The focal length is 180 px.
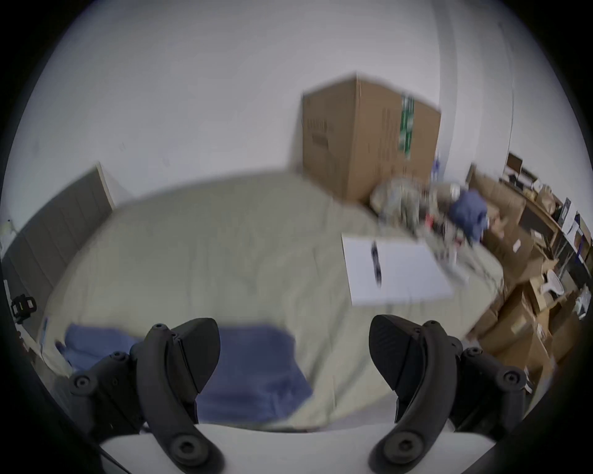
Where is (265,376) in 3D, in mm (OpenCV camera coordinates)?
(-52, 234, 231)

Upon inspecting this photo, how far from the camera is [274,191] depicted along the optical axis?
839mm

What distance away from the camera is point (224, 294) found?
366 millimetres

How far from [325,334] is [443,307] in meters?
0.32

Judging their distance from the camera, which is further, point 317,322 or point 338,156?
point 338,156

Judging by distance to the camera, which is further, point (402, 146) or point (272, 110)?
point (272, 110)

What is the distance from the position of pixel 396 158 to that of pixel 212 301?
2.776 ft

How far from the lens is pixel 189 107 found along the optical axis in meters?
0.72

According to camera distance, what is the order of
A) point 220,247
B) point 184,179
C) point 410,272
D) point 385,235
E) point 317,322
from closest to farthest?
point 317,322, point 410,272, point 220,247, point 385,235, point 184,179

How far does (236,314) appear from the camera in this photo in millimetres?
327

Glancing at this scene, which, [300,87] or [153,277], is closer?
[153,277]

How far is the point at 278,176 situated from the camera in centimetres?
104.5

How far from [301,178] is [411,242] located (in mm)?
718

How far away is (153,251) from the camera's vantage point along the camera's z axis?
0.47 meters

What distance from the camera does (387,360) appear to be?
0.07m

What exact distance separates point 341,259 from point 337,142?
0.46 meters

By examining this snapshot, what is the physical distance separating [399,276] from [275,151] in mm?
1028

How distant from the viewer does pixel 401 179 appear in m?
0.69

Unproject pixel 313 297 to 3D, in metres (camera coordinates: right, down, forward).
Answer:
(0.037, 0.132, 0.368)

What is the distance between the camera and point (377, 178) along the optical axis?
0.68 m

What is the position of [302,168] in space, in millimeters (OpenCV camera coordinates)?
(39, -440, 1066)

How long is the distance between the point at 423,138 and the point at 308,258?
0.80 metres

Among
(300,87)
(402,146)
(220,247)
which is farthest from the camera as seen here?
(300,87)
